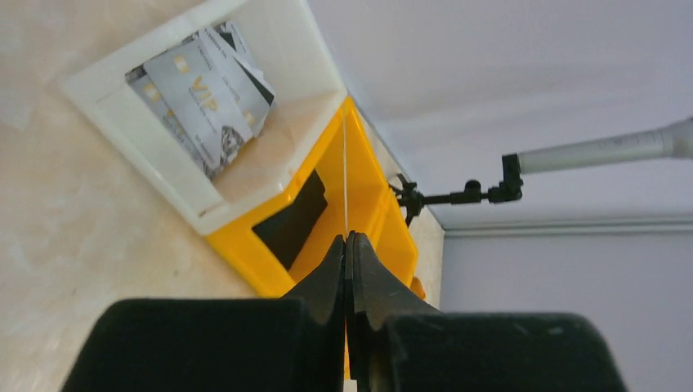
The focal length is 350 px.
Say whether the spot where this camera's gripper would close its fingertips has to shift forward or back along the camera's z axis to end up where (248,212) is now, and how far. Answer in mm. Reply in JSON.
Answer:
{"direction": "forward", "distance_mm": 99}

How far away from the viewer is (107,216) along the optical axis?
22.0cm

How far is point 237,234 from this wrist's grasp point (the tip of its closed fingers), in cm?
13.4

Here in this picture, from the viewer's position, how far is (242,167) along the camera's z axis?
27.9 cm

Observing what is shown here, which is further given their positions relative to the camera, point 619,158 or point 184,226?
point 619,158

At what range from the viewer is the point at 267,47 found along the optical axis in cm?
31.3

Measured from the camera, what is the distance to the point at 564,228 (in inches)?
30.80

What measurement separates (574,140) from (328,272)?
58.5cm

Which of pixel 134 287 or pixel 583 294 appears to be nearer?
pixel 134 287

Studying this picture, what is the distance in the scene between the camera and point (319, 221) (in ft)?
1.282

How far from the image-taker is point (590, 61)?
420 mm

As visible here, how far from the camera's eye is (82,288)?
205 mm

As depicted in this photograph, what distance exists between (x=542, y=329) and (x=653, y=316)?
33.33 inches

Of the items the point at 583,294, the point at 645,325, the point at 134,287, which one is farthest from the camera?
the point at 583,294

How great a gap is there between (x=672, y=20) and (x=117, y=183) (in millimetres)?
534

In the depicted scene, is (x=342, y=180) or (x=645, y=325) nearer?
(x=342, y=180)

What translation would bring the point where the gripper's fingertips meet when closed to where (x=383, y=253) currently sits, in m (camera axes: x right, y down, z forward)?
(0.039, 0.053, 0.293)

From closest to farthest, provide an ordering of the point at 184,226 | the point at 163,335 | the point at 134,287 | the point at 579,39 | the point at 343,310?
1. the point at 163,335
2. the point at 343,310
3. the point at 134,287
4. the point at 184,226
5. the point at 579,39

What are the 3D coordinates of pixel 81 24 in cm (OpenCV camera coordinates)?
(-16.7, -10.6, 21.6)

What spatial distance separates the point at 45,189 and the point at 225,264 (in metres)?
0.134

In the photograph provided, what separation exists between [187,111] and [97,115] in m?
0.071

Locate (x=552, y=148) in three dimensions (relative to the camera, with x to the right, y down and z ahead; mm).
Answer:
(260, -62, 455)

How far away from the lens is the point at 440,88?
1.641 feet

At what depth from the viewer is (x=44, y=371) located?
0.188m

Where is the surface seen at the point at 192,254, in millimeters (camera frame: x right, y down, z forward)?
(-122, 45, 269)

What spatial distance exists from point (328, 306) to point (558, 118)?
21.99 inches

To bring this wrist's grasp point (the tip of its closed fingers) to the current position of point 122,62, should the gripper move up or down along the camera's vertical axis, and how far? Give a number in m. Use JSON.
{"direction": "up", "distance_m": 0.090}
